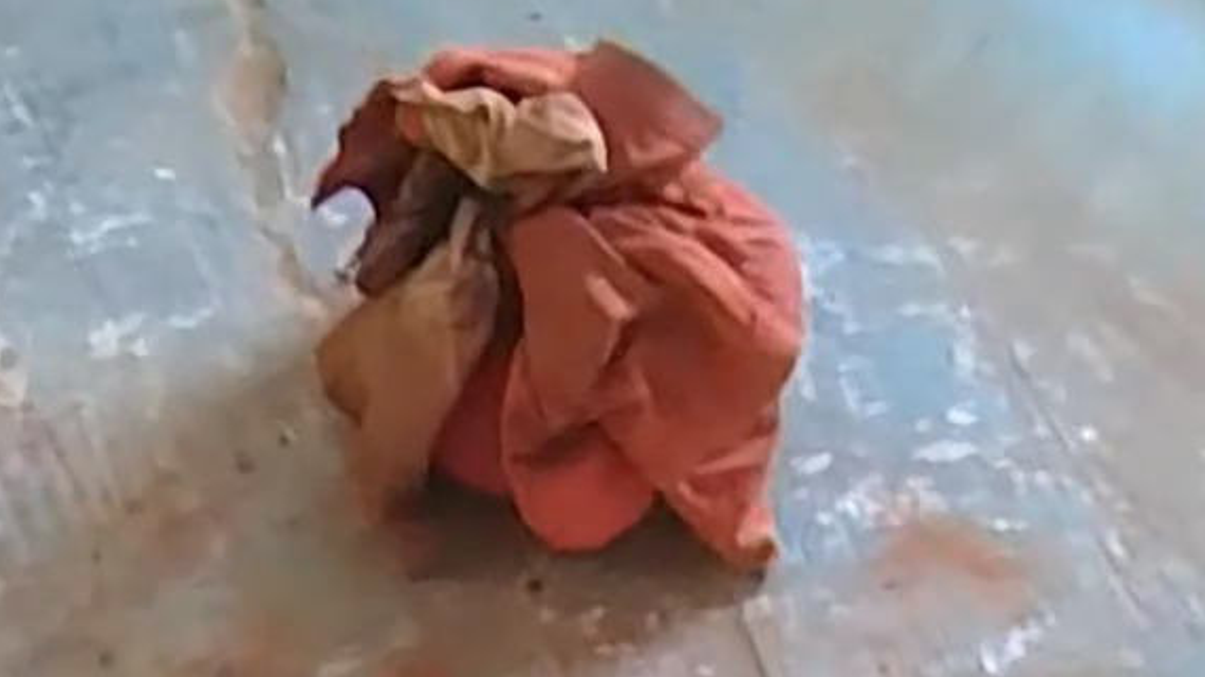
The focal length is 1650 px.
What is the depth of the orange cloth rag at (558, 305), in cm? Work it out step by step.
Edges: (558, 50), (558, 550)
Physical span ~ 17.9 cm
Span in the image = 550 - 50 = 500 px
Depth = focal length * physical span / span in the image = 1650 * 17.9 / 500 = 59.1 cm
